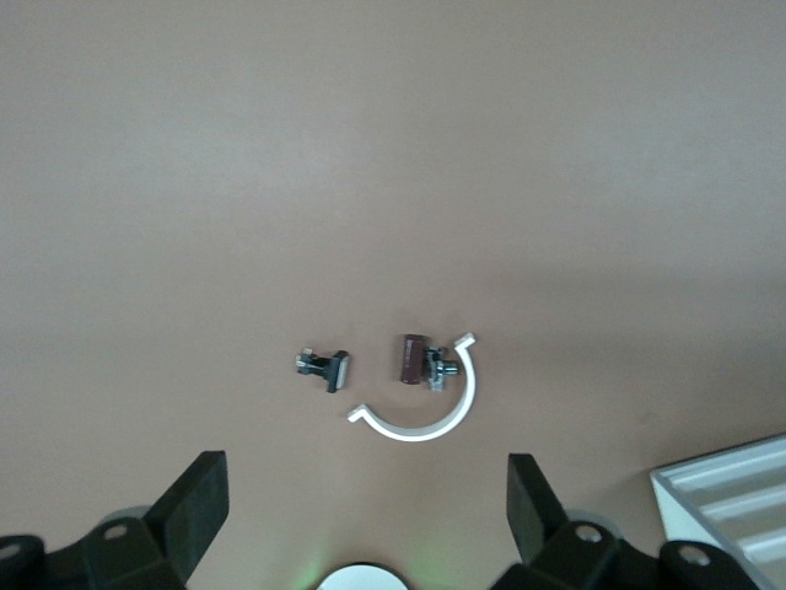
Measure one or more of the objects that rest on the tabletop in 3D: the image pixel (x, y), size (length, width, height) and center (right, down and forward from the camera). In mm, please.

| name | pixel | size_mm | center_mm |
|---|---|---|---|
| black plastic connector | [333, 369] | [69, 49, 29] | [-94, 98, 630] |
| white curved tube | [453, 418] | [195, 98, 23] | [47, 141, 637] |

